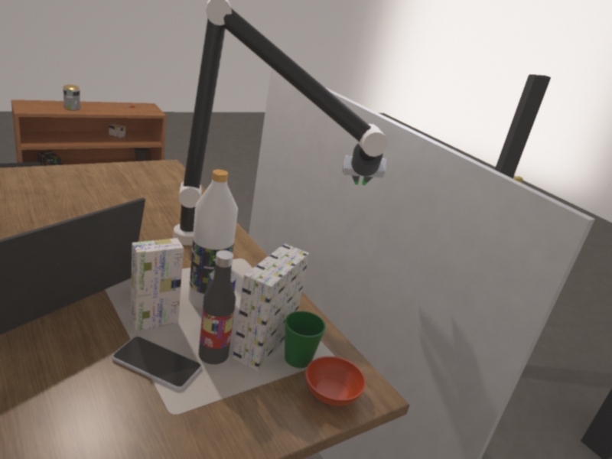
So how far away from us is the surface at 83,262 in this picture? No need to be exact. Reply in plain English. I'd say 105 cm.
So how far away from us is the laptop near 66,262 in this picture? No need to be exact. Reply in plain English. I'd say 101 cm.
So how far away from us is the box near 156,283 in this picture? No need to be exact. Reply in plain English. I'd say 101 cm.
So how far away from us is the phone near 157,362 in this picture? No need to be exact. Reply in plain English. I'd say 97 cm.
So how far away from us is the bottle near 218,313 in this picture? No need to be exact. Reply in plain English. I'd say 94 cm.
